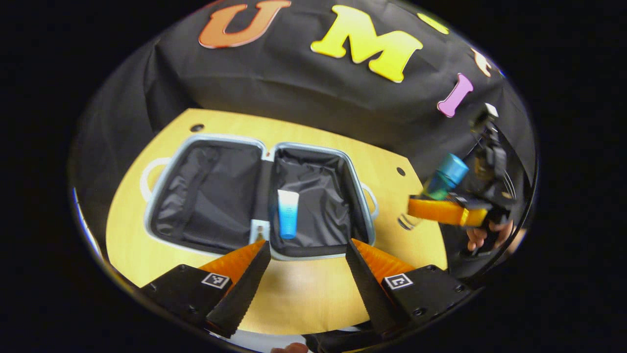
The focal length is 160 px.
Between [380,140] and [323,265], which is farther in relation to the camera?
[380,140]

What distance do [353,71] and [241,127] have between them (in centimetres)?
42.8

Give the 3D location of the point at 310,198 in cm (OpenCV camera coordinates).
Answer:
(-0.6, 5.5, 37.3)

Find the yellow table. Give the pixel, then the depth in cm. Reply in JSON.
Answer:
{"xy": [304, 289], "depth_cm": 23.0}

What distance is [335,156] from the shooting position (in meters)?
0.438

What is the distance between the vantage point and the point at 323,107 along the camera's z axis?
497 millimetres

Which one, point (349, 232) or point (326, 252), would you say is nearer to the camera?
point (326, 252)

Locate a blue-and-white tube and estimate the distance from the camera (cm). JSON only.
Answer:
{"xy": [288, 213], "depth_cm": 30.7}

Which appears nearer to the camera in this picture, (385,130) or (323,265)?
(323,265)

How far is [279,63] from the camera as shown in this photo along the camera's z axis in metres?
0.349

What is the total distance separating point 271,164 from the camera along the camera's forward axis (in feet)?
1.057

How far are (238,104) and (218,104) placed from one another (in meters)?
0.086

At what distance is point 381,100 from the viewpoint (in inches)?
17.95

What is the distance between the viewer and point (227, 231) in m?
0.215

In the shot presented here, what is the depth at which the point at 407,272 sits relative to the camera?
6.5 cm

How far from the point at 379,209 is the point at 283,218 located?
0.964ft

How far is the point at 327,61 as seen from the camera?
345 mm

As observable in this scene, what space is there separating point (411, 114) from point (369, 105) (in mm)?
200

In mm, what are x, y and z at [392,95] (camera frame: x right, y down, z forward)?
(287, -338, 434)
